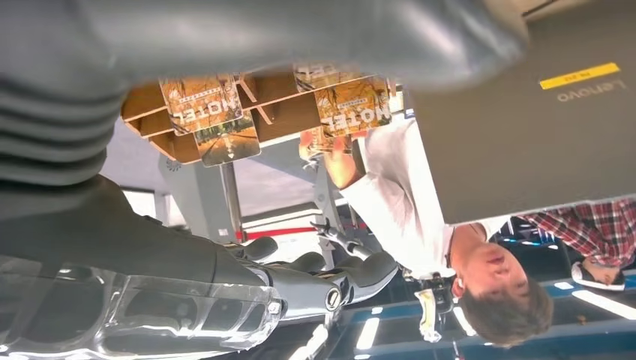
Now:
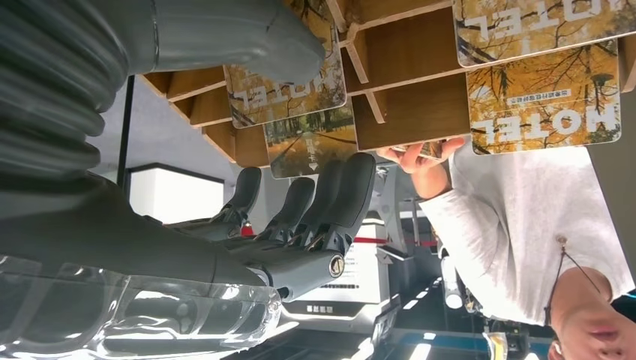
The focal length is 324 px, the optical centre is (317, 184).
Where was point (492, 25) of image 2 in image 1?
[311, 72]
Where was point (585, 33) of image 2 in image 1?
[351, 76]
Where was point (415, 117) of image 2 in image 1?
[290, 118]
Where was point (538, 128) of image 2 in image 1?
[355, 120]
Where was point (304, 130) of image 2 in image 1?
[222, 132]
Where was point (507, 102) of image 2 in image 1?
[337, 106]
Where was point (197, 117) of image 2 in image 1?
[145, 130]
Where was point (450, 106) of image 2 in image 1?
[309, 111]
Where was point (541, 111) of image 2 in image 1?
[354, 110]
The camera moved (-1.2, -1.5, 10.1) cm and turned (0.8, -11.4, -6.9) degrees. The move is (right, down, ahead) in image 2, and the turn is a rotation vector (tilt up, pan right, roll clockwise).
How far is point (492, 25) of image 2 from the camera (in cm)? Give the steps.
Match in image 1: (311, 72)
Lens distortion: small
With the camera's turn undone = (311, 72) rotated by (-0.8, 11.4, 6.9) degrees = (389, 79)
Disparity in x = 389 - 492 = -103 px
Pixels from centre = 389 - 317 = 72 px
Depth = (focal length × move right - pixels from centre × move ahead) / disparity = (324 × (-1.2) - 72 × 10.1) / (-103) = (-388.8 - 727.2) / (-103) = -1116 / (-103) = 10.8 cm
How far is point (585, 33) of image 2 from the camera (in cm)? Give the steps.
Match in image 1: (351, 76)
Lens distortion: small
With the camera's turn undone = (351, 76) rotated by (-0.8, 11.4, 6.9) degrees = (431, 85)
Disparity in x = 431 - 585 = -154 px
Pixels from centre = 431 - 317 = 114 px
Depth = (focal length × move right - pixels from centre × move ahead) / disparity = (324 × (-1.2) - 114 × 10.1) / (-154) = (-388.8 - 1151.4) / (-154) = -1540.2 / (-154) = 10.0 cm
